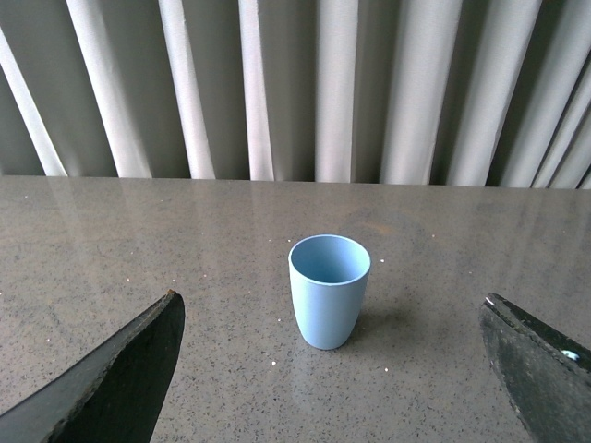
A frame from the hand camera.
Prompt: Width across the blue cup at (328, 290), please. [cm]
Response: around 6.9 cm

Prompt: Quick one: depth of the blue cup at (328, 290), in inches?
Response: around 12.6 in

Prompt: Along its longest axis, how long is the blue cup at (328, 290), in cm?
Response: around 11.9 cm

